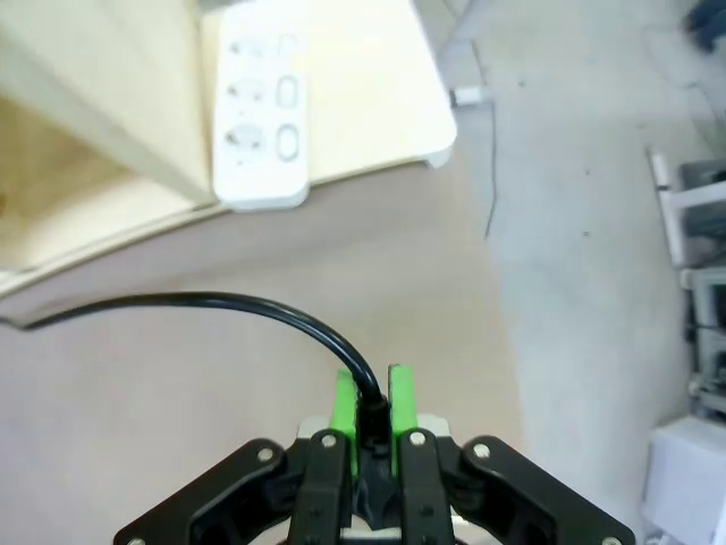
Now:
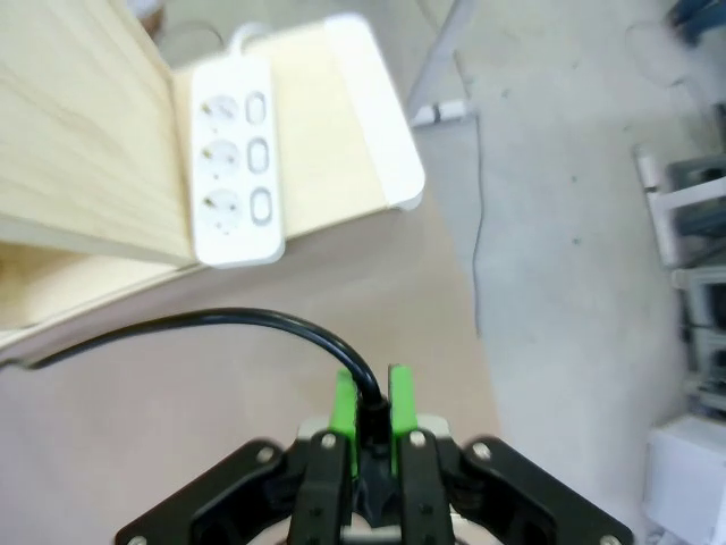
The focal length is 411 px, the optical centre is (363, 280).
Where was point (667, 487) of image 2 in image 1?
[667, 489]
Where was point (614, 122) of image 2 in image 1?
[628, 118]
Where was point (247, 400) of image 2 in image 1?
[257, 358]
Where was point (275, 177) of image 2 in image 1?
[304, 113]
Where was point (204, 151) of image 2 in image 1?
[230, 88]
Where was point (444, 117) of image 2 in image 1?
[460, 102]
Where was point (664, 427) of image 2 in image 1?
[666, 427]
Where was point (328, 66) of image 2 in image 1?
[360, 17]
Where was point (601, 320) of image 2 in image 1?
[609, 316]
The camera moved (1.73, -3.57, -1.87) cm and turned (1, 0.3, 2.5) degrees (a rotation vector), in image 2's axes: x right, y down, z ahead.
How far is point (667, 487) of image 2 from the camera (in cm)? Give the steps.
Match in image 1: (667, 489)
Lens distortion: too large to triangulate
Depth: about 118.9 cm
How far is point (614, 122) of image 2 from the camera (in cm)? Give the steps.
Match in image 1: (628, 118)
Lens distortion: too large to triangulate
Depth: about 140.8 cm
